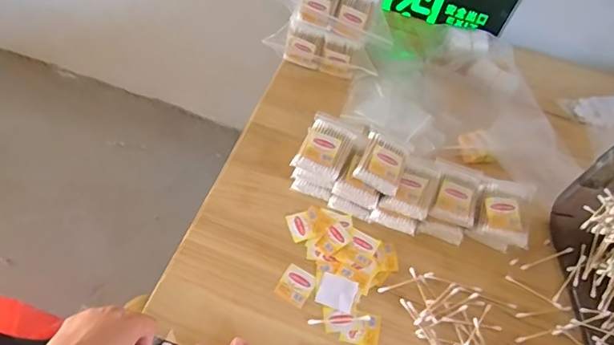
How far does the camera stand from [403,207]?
1.879ft

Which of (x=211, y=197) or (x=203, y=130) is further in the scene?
(x=203, y=130)

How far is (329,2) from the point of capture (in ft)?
2.165

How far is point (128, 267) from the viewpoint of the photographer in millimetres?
1079

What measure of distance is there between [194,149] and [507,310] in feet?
2.886

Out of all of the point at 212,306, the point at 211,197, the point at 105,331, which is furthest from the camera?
the point at 211,197

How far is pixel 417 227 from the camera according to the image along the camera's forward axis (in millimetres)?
576

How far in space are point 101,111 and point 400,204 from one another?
103.8 cm

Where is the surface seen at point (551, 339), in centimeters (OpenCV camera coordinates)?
(28.5, 19.5, 54.0)

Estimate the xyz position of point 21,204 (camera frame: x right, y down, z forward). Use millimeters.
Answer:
(-703, 78, 1139)

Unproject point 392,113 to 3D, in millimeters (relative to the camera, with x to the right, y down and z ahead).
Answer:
(129, -89, 700)

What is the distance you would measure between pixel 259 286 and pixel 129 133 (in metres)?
0.880

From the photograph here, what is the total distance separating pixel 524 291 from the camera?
1.881ft

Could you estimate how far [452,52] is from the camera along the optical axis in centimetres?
76.2

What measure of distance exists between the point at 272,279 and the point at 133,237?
66.3 cm

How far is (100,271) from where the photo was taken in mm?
1073

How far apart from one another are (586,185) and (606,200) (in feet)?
0.126

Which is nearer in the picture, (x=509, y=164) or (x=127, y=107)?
(x=509, y=164)

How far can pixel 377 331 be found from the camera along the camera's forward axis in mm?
529

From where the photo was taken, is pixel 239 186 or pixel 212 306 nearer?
pixel 212 306

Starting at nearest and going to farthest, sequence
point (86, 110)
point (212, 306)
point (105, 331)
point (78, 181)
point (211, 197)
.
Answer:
point (105, 331), point (212, 306), point (211, 197), point (78, 181), point (86, 110)

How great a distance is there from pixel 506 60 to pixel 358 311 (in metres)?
0.491

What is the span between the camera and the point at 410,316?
0.540 m
